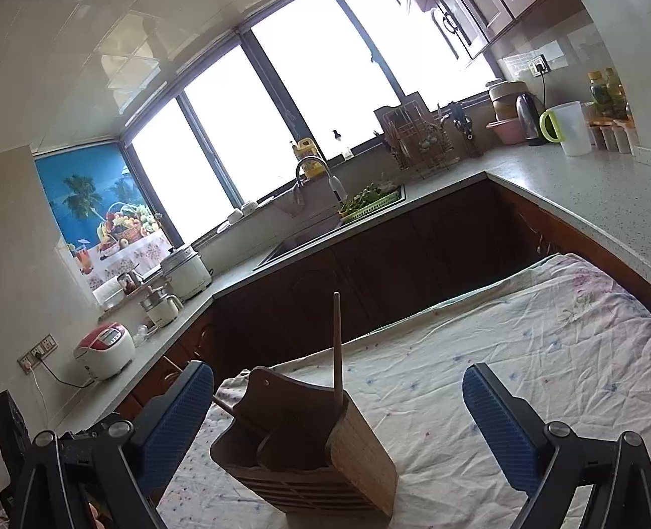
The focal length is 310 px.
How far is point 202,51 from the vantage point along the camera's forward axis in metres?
1.70

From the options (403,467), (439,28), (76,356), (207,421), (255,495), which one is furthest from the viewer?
(439,28)

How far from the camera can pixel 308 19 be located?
60.86 inches

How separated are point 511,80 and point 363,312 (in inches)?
62.71

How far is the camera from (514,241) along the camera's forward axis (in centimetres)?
101.8

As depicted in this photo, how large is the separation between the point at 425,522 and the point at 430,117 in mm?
1581

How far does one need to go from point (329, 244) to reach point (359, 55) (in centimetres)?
126.1

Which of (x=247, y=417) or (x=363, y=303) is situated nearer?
(x=247, y=417)

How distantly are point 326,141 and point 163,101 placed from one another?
1.34m

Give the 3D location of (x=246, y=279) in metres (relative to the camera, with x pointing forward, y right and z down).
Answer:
(1.470, -0.383, 0.070)

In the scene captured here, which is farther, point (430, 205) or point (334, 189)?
point (334, 189)

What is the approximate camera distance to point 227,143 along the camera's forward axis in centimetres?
201.0

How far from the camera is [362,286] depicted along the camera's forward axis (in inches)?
53.40

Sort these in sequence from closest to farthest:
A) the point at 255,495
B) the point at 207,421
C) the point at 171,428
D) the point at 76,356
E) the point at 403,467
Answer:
the point at 171,428 < the point at 403,467 < the point at 255,495 < the point at 207,421 < the point at 76,356

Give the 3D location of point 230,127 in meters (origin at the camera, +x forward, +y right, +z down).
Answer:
(1.961, -0.676, -0.966)

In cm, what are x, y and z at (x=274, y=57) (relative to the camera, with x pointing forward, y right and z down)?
(170.2, -34.9, -137.2)

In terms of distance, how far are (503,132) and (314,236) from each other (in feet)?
3.69

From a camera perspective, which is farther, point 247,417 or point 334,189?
point 334,189

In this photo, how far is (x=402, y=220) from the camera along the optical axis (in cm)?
119.0

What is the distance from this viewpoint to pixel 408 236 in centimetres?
121.4

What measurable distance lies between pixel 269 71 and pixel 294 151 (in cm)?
63.1

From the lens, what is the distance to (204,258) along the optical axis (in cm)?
219.1

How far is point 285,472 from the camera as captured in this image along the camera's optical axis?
22.1cm
